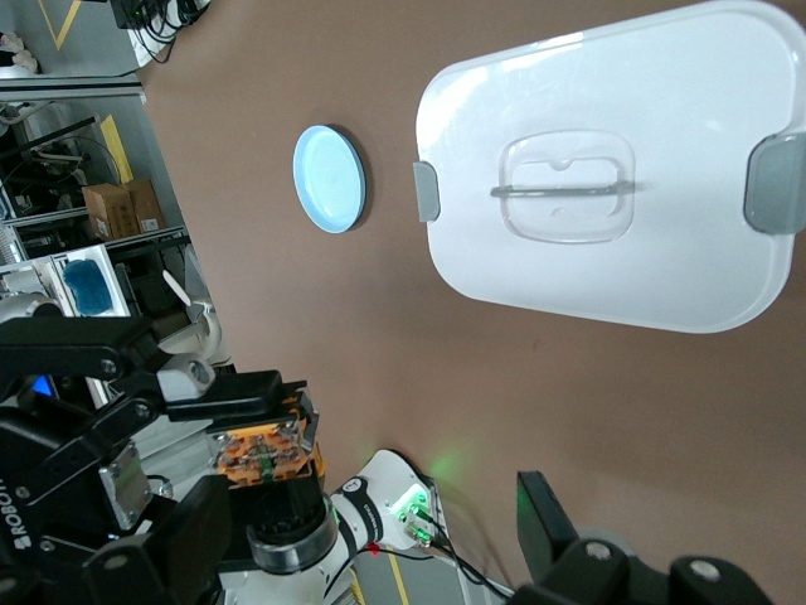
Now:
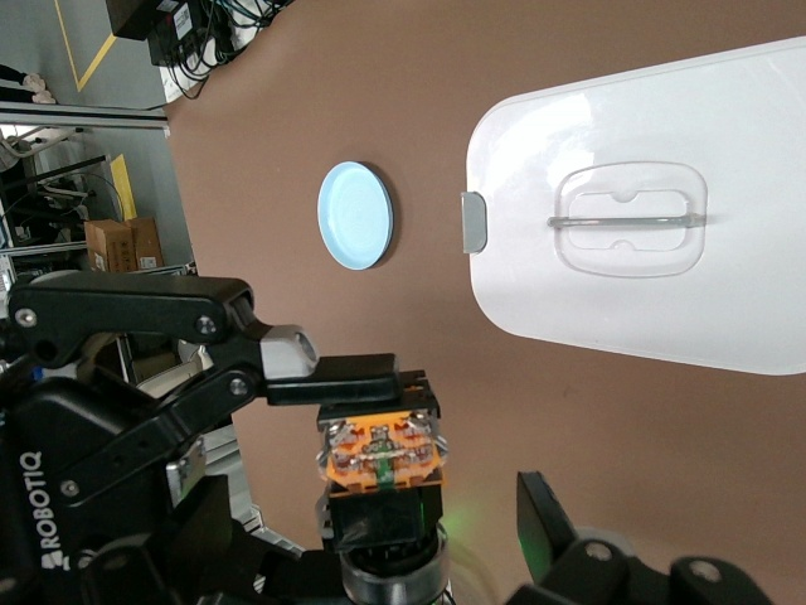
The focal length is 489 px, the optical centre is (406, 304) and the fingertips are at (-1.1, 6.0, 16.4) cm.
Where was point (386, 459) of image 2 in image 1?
[264, 461]
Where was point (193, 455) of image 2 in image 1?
[123, 458]
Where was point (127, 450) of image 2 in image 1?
[62, 463]
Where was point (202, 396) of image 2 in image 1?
[114, 418]
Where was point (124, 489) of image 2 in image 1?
[67, 489]
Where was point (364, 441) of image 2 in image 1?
[245, 447]
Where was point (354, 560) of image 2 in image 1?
[256, 534]
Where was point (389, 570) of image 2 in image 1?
[284, 539]
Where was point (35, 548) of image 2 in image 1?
[8, 536]
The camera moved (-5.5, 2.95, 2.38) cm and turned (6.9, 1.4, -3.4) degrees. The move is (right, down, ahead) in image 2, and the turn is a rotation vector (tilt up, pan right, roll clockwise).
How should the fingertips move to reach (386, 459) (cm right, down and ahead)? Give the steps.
Same point in image 1: (264, 461)
Lens distortion: small
Corrected for the turn = (264, 461) rotated by (-6.9, -1.4, 3.4) degrees = (232, 521)
Shift in x = 232 - 386 = -154 px
Pixels from centre = 232 - 406 = -174 px
Depth = (focal length * move right - pixels from centre * move ahead) / shift = (489 * (-5.5) - (-174) * 2.38) / (-154) = (-2689.5 - (-414.12)) / (-154) = -2275.38 / (-154) = 14.8 cm
Right of the camera = (x - centre x) * depth / focal length = (386 - 406) * 14.8 / 489 = -0.6 cm
Down from the camera = (y - centre y) * depth / focal length = (459 - 304) * 14.8 / 489 = 4.7 cm
Offset = (right, down, depth) - fingertips = (-0.6, 4.7, 14.8) - (-1.1, 6.0, 16.4) = (0.5, -1.3, -1.6) cm
Between the fingers? maybe
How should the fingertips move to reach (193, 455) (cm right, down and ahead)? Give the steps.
Same point in image 1: (123, 458)
Lens distortion: small
Corrected for the turn = (123, 458) rotated by (-6.9, -1.4, 3.4) degrees = (82, 510)
Shift in x = 82 - 193 = -111 px
Pixels from centre = 82 - 406 = -324 px
Depth = (focal length * move right - pixels from centre * move ahead) / shift = (489 * (-5.5) - (-324) * 2.38) / (-111) = (-2689.5 - (-771.12)) / (-111) = -1918.38 / (-111) = 17.3 cm
Right of the camera = (x - centre x) * depth / focal length = (193 - 406) * 17.3 / 489 = -7.5 cm
Down from the camera = (y - centre y) * depth / focal length = (455 - 304) * 17.3 / 489 = 5.3 cm
Offset = (right, down, depth) - fingertips = (-7.5, 5.3, 17.3) - (-1.1, 6.0, 16.4) = (-6.4, -0.7, 0.9) cm
Between the fingers? no
